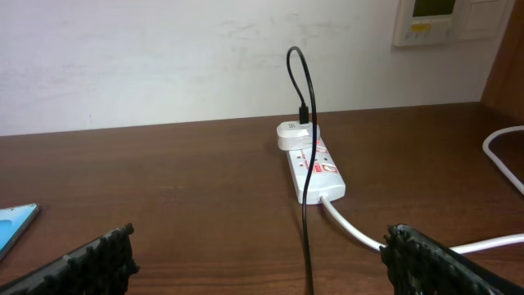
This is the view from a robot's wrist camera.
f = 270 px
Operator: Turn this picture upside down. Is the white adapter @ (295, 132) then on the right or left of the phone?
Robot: left
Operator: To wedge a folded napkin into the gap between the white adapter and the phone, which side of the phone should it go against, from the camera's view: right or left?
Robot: right
